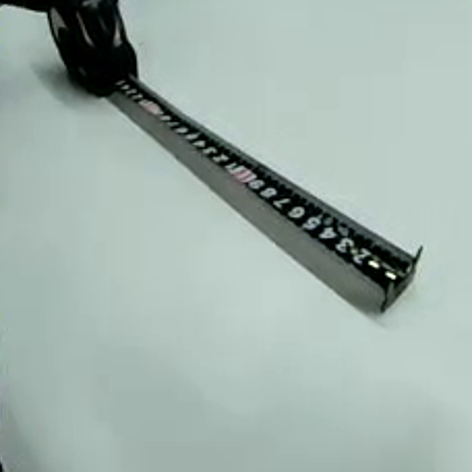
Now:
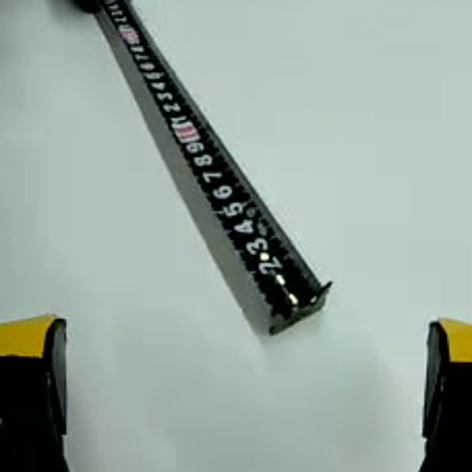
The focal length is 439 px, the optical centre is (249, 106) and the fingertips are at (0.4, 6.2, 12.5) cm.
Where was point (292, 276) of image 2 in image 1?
[384, 258]
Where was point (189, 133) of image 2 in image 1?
[245, 174]
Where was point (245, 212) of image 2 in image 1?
[323, 222]
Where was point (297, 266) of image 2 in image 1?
[385, 249]
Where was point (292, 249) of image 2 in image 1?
[376, 237]
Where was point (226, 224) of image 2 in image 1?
[313, 236]
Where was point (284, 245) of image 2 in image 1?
[367, 236]
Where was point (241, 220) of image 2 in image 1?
[322, 229]
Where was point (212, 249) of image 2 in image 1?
[300, 260]
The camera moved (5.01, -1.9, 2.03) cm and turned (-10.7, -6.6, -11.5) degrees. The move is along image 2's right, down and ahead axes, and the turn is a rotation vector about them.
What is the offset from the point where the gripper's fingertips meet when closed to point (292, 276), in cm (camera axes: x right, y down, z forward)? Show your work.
In image 1: (384, 258)
Lens distortion: large, but it mostly cancels out here
Corrected for the turn = (384, 258) rotated by (10.7, 6.6, 11.5) degrees = (408, 203)
Shift in x = 408 - 292 = 116 px
Pixels from centre = 408 - 249 = 159 px
Depth = (focal length * move right - pixels from centre * move ahead) / shift = (439 * 5.01 - 159 * 2.03) / 116 = (2199.39 - 322.77) / 116 = 1876.62 / 116 = 16.2 cm
Right of the camera ~ 1.7 cm
Down from the camera ~ 6.6 cm
Offset = (right, down, depth) - fingertips = (1.7, 6.6, 16.2) - (0.4, 6.2, 12.5) = (1.3, 0.4, 3.7) cm
Between the fingers? no
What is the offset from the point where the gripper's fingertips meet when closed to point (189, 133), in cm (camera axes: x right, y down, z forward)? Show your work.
In image 1: (245, 174)
Lens distortion: small
Corrected for the turn = (245, 174) rotated by (10.7, 6.6, 11.5) degrees = (290, 95)
Shift in x = 290 - 189 = 101 px
Pixels from centre = 290 - 249 = 41 px
Depth = (focal length * move right - pixels from centre * move ahead) / shift = (439 * 5.01 - 41 * 2.03) / 101 = (2199.39 - 83.23) / 101 = 2116.16 / 101 = 21.0 cm
Right of the camera = (x - centre x) * depth / focal length = (189 - 249) * 21.0 / 439 = -2.9 cm
Down from the camera = (y - centre y) * depth / focal length = (133 - 106) * 21.0 / 439 = 1.3 cm
Offset = (right, down, depth) - fingertips = (-2.9, 1.3, 21.0) - (0.4, 6.2, 12.5) = (-3.3, -4.9, 8.5) cm
Between the fingers? no
